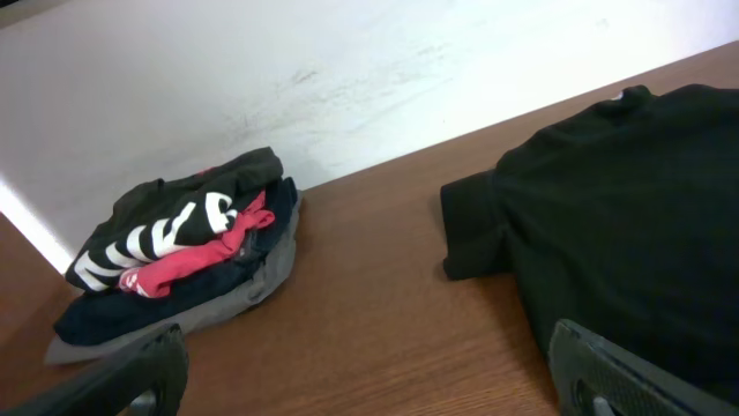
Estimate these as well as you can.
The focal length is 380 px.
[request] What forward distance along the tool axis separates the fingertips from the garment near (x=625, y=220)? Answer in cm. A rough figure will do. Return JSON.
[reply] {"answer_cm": 22}
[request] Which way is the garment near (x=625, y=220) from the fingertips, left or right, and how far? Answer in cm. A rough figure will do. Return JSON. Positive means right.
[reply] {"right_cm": 23}
